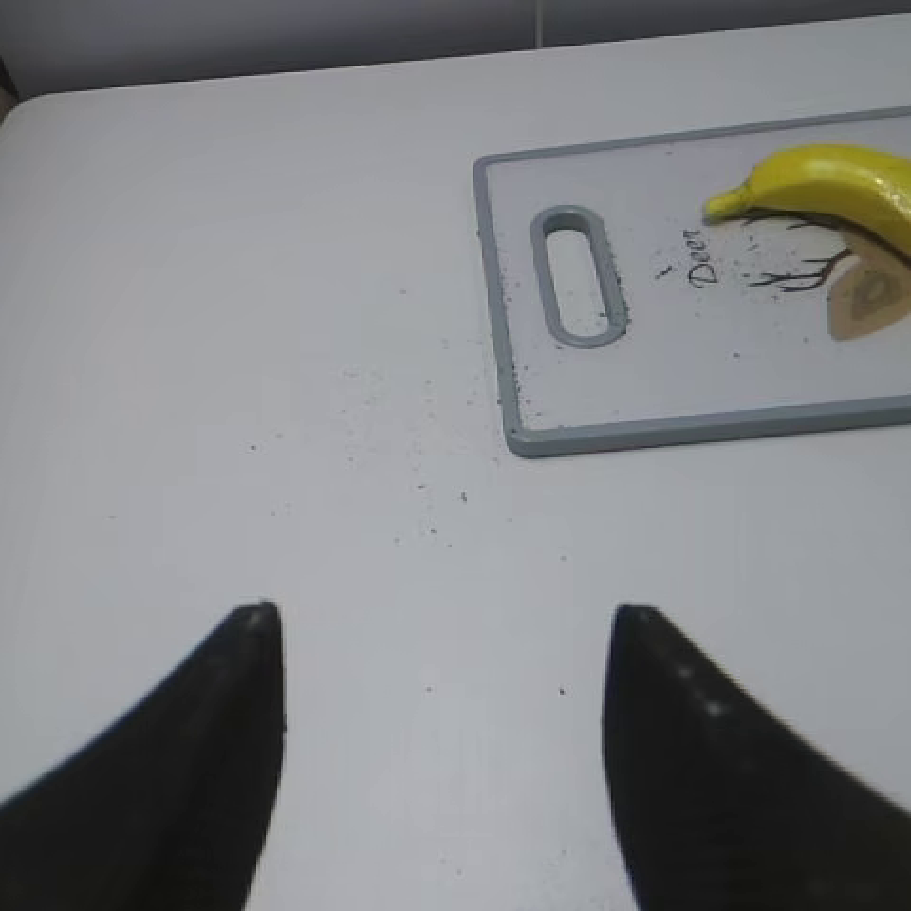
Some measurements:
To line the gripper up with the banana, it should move 22 cm to the right and 2 cm up.
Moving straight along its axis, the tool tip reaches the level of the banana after 38 cm.
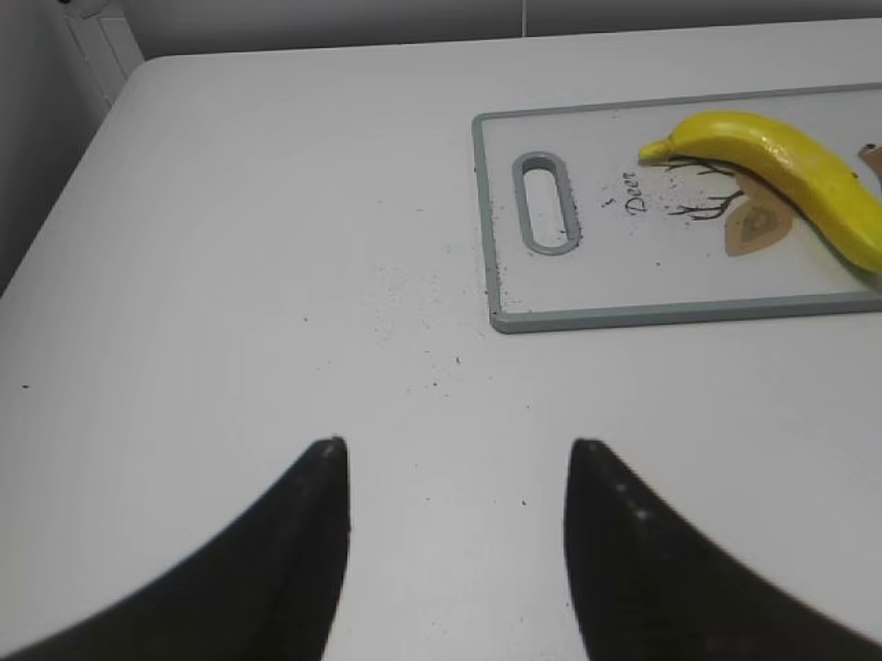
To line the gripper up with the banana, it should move 23 cm to the right and 0 cm up.
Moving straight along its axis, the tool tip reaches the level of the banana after 36 cm.
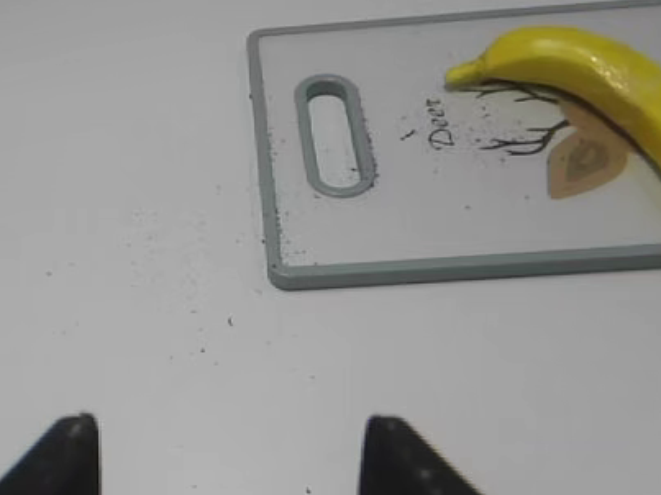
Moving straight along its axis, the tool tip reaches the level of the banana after 34 cm.
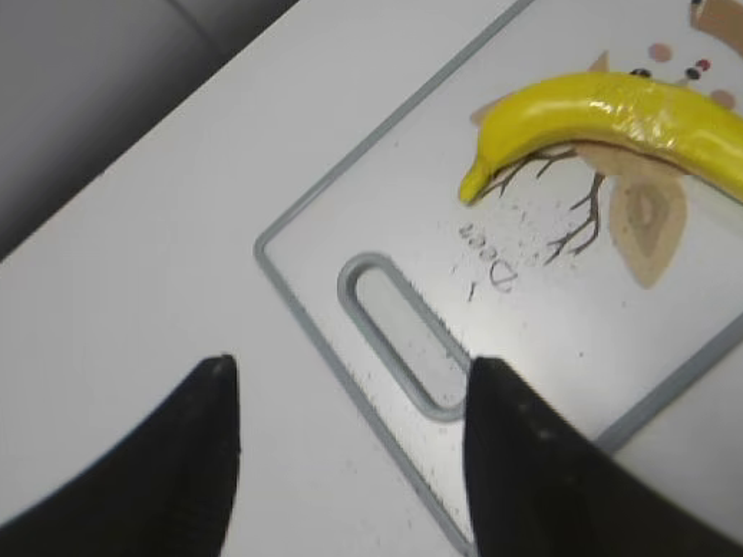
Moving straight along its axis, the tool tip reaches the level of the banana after 25 cm.
